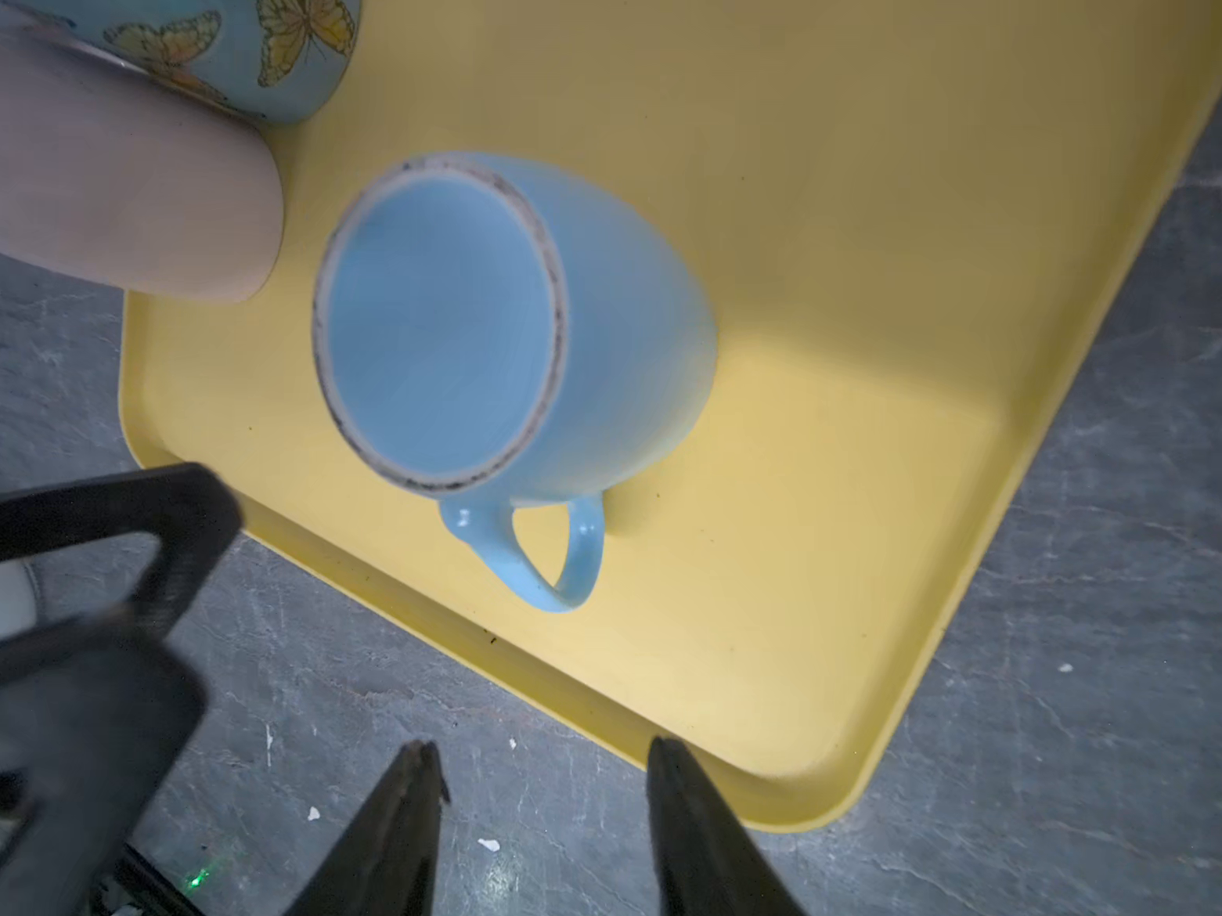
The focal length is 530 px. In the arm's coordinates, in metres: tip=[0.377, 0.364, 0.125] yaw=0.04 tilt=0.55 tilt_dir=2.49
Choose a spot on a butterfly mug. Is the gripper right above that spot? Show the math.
Butterfly mug: pixel (263, 49)
Going straight down, the gripper lands at: (663, 578)
Gap right in the image ≈ -0.140 m
Gap up in the image ≈ 0.177 m
Image right, in the arm's axes = (cos(yaw), sin(yaw)) = (cos(0.04), sin(0.04)) = (0.999, 0.040)
Image up, in the arm's axes = (-sin(yaw), cos(yaw)) = (-0.040, 0.999)
Move = gap right * image right + gap up * image up = -0.140 * (0.999, 0.040) + 0.177 * (-0.040, 0.999) = (-0.147, 0.171) m
New position = tip + move = (0.377, 0.364) + (-0.147, 0.171) = (0.230, 0.535) m
Distance to move = sqrt((-0.147)^2 + 0.171^2) = 0.225 m
Lined up (within 0.02 m)? 0.225 >= 0.02, so no
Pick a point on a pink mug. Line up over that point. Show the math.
Pink mug: pixel (77, 178)
Going straight down, the gripper lands at: (663, 578)
Gap right in the image ≈ -0.184 m
Gap up in the image ≈ 0.129 m
Image right, in the arm's axes = (cos(yaw), sin(yaw)) = (cos(0.04), sin(0.04)) = (0.999, 0.040)
Image up, in the arm's axes = (-sin(yaw), cos(yaw)) = (-0.040, 0.999)
Move = gap right * image right + gap up * image up = -0.184 * (0.999, 0.040) + 0.129 * (-0.040, 0.999) = (-0.189, 0.122) m
New position = tip + move = (0.377, 0.364) + (-0.189, 0.122) = (0.188, 0.486) m
Distance to move = sqrt((-0.189)^2 + 0.122^2) = 0.225 m
Lined up before the move (within 0.02 m)? 0.225 >= 0.02, so no
